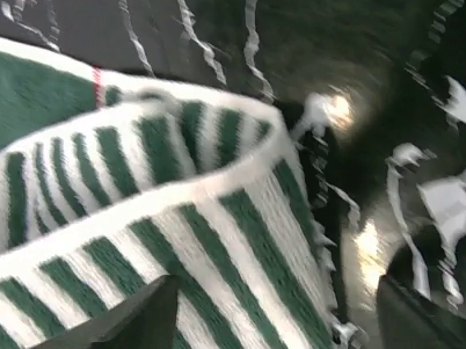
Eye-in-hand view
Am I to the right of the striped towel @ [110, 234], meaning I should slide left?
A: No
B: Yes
B
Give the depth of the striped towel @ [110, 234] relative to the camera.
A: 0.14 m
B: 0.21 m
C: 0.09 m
A
